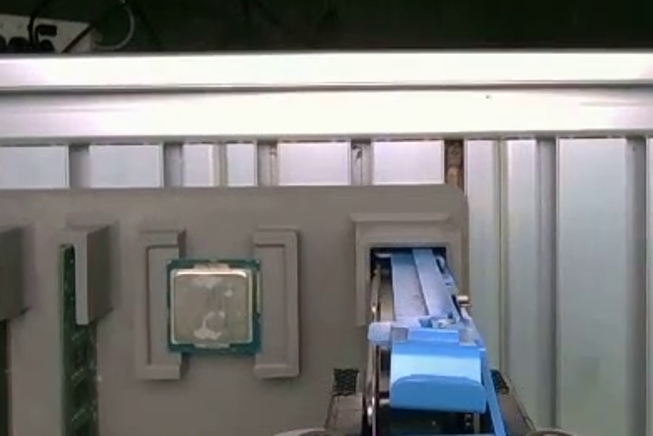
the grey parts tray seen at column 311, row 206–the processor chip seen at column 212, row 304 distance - 5.4 centimeters.
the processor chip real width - 3.5 centimeters.
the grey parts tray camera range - 27.2 centimeters.
